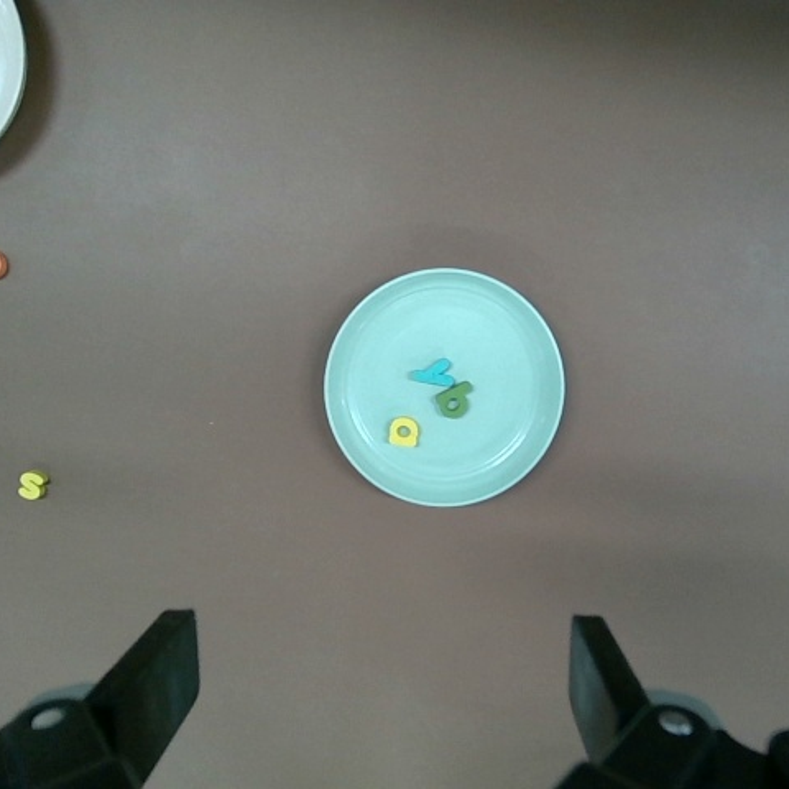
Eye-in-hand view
As seen by the hand camera, should the hand move up or down to line up on the blue plate seen at (429, 319)? Up.
What depth would a depth sensor at the camera report for the blue plate seen at (429, 319)? Round it. 53 cm.
Looking at the image, is the blue plate seen at (429, 319) situated on the gripper's left or right? Right.
